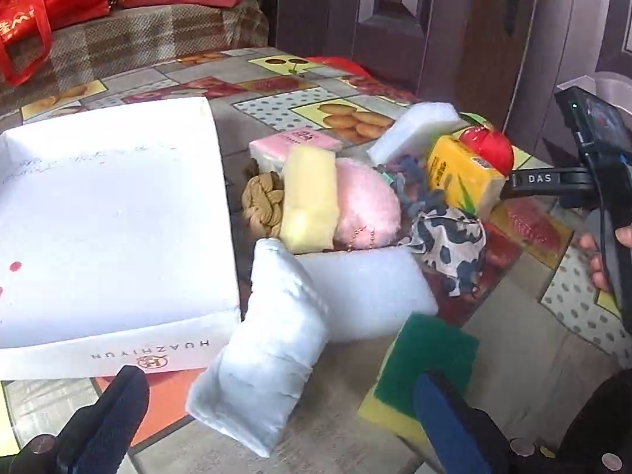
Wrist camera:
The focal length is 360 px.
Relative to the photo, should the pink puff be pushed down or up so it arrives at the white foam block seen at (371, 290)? down
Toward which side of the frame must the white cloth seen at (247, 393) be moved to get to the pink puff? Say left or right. right
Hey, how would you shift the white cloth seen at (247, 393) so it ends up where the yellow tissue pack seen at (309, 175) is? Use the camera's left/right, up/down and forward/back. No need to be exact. right 31 mm / up 110 mm / forward 53 mm
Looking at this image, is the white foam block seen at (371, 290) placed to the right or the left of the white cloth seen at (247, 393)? right
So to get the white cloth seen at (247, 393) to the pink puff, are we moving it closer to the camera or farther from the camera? farther
